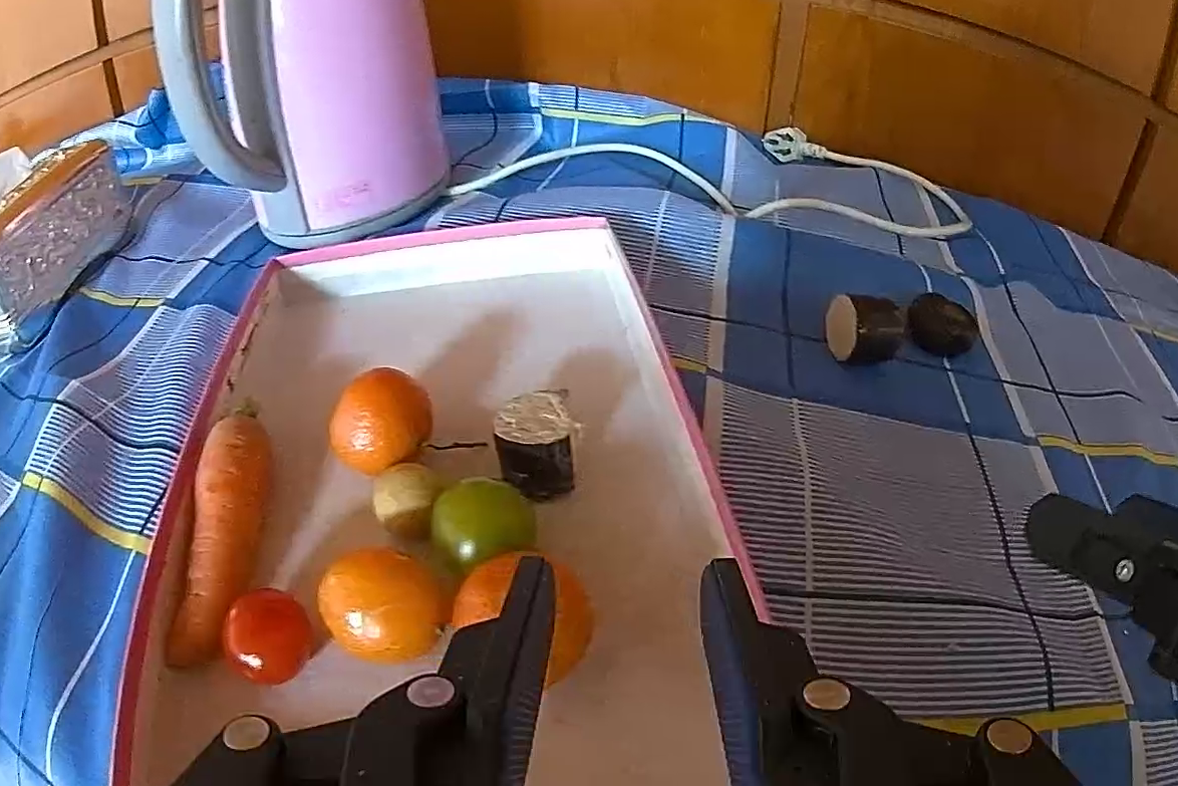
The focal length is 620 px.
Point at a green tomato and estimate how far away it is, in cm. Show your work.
Position in the image: (482, 524)
Opposite edges: (430, 538), (530, 503)
Size in pixels = √((530 - 430)² + (538 - 503)²) = 106 px
Physical size ≈ 3.2 cm
Depth = focal length · physical size / size in pixels = 620 · 3.2 / 106 = 18.7 cm
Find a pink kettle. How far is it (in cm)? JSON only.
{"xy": [309, 55], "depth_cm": 26.2}
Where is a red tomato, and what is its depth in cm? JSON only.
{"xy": [266, 634], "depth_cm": 14.8}
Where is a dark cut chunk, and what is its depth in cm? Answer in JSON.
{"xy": [537, 447], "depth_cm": 20.0}
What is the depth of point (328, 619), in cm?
15.3
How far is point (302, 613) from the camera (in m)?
0.16
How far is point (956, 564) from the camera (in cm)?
20.7
